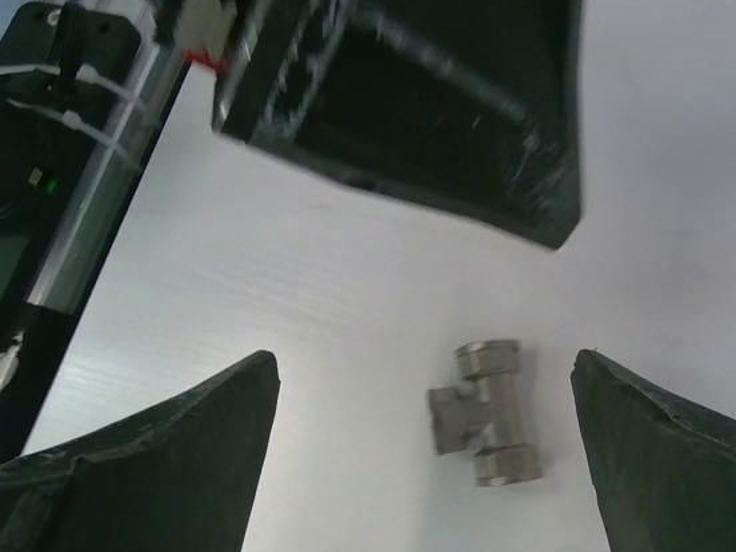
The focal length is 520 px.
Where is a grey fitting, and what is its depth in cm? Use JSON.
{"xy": [484, 410], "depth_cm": 19.4}
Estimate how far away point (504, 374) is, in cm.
19.9
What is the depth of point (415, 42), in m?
0.082
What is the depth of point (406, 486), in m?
0.211
